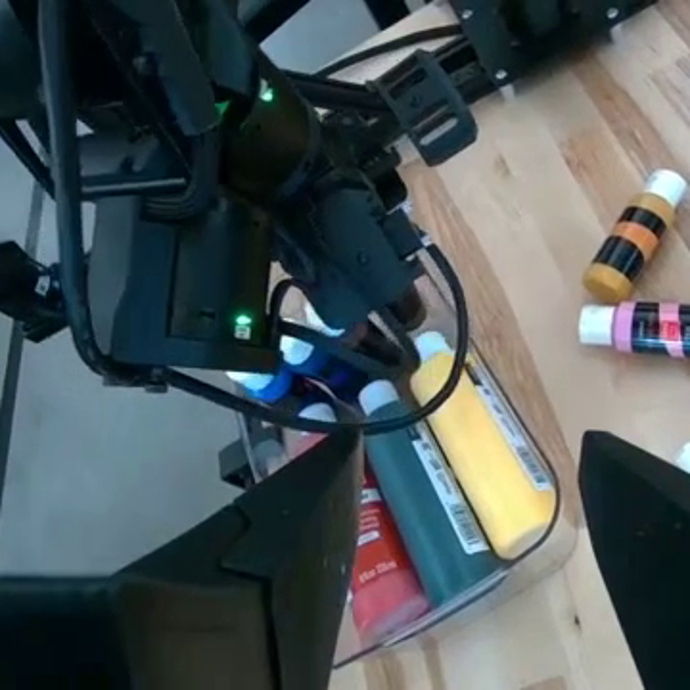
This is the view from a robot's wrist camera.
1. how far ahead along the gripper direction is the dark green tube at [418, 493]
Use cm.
23.7 cm.
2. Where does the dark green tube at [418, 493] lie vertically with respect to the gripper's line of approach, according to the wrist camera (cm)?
Down 16.7 cm.
